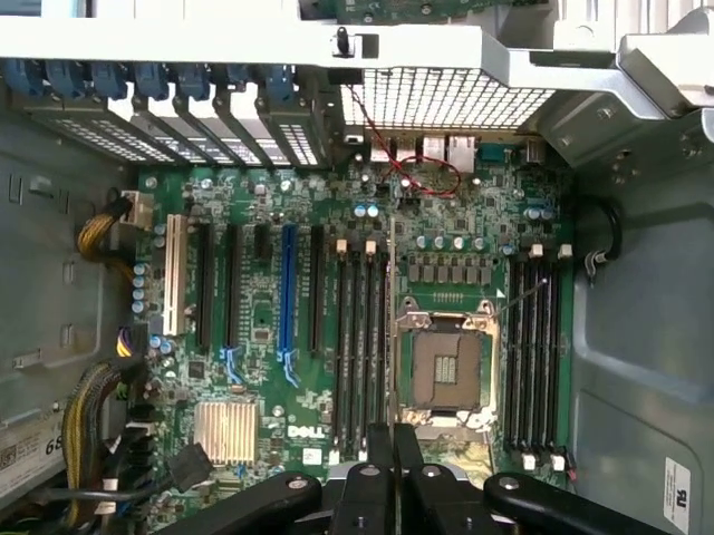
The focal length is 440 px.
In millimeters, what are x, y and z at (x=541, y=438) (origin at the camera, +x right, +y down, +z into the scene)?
(134, 120, 316)

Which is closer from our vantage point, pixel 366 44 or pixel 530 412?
pixel 366 44

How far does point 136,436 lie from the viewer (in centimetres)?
30.8

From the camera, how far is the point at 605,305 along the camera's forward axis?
285mm

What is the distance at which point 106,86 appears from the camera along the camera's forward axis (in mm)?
205

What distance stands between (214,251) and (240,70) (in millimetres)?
153

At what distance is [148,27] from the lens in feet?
0.564

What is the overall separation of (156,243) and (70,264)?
62 millimetres

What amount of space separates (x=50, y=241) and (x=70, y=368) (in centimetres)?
8.0

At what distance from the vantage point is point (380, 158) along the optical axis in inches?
12.10

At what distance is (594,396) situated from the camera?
0.951ft

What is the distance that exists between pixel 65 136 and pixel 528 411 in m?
0.353

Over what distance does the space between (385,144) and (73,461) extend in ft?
0.896

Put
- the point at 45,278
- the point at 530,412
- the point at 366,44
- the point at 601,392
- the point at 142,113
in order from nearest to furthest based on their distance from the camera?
the point at 366,44, the point at 142,113, the point at 45,278, the point at 601,392, the point at 530,412

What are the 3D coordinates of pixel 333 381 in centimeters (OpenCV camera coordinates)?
(-1.7, 8.0, 32.1)

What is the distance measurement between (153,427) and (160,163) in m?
0.194

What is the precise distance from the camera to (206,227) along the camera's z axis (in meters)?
0.317

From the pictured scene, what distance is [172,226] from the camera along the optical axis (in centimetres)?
30.9

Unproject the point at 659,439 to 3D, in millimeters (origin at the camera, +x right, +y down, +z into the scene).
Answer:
(156, 86, 223)

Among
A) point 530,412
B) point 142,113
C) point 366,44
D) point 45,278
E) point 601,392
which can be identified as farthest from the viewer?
point 530,412

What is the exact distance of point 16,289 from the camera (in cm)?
22.3

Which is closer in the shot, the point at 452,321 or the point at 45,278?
the point at 45,278

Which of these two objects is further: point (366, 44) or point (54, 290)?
point (54, 290)
